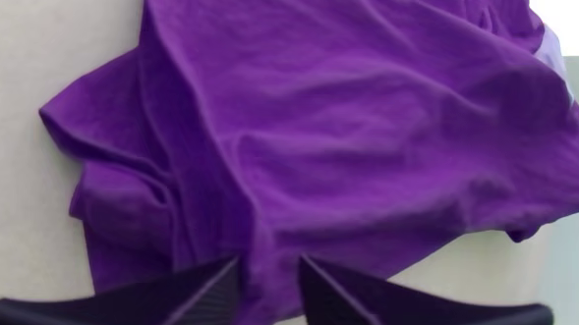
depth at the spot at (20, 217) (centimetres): 11
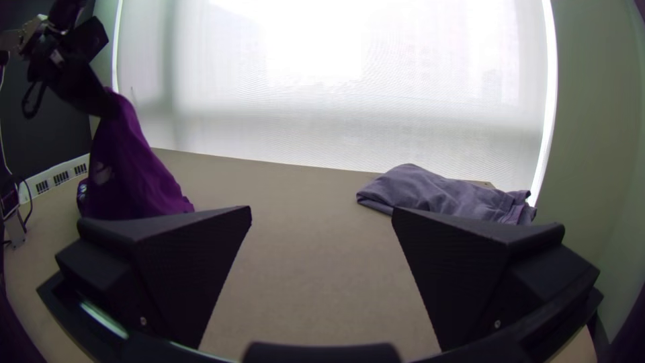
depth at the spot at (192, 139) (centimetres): 74
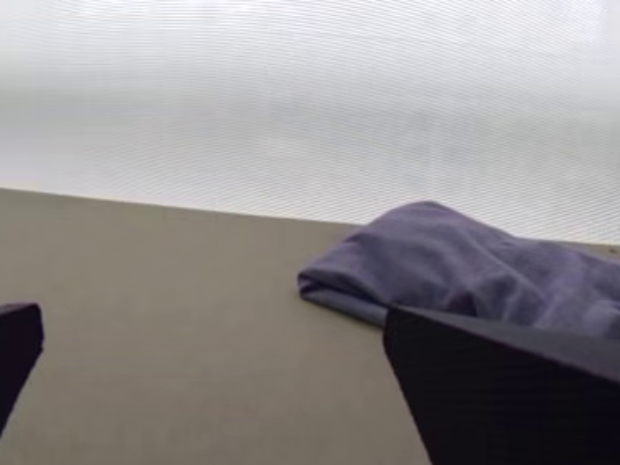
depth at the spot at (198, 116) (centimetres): 60
